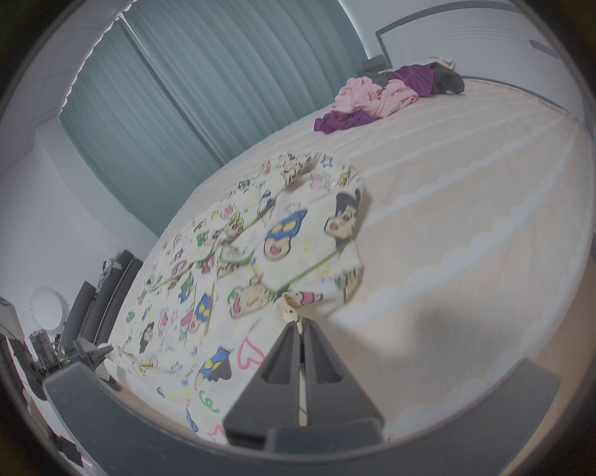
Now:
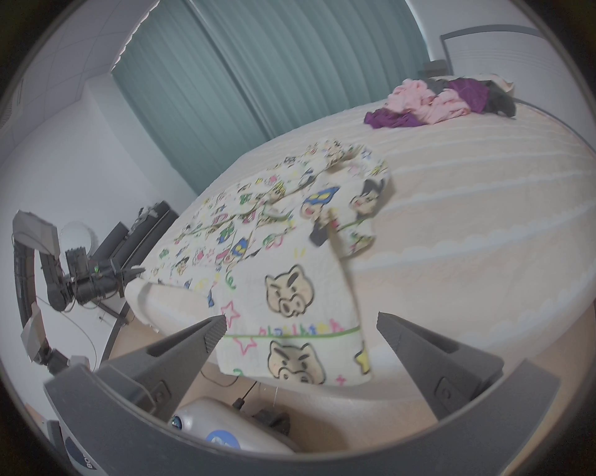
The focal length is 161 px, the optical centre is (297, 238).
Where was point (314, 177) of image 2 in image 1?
[273, 200]
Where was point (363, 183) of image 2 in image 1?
[335, 200]
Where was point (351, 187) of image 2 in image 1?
[321, 207]
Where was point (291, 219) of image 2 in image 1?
[255, 264]
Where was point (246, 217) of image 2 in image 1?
[205, 264]
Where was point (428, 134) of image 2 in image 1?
[385, 128]
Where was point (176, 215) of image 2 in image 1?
[140, 264]
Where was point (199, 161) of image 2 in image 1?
[155, 200]
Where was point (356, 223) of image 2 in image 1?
[337, 253]
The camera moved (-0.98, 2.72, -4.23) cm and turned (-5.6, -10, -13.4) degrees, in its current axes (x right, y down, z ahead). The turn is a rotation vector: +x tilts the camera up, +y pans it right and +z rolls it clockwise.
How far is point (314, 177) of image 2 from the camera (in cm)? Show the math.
In image 1: (273, 200)
Lens distortion: small
With the camera's turn undone = (273, 200) rotated by (5.6, 10, 13.4) degrees = (312, 182)
Shift in y = 182 - 177 = 5 px, too small to triangulate
Depth by eye ≈ 28.9 cm
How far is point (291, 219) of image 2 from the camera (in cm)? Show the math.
In image 1: (255, 264)
Lens distortion: small
With the camera's turn undone = (255, 264) rotated by (5.6, 10, 13.4) degrees = (281, 241)
Shift in y = 241 - 219 = 22 px
Pixels from centre = 241 - 238 = 3 px
Depth = (focal length * move down - pixels from centre * move ahead) / shift = (161 * 2.72 - 3 * (-4.23)) / 22 = (437.92 - (-12.69)) / 22 = 450.61 / 22 = 20.5 cm
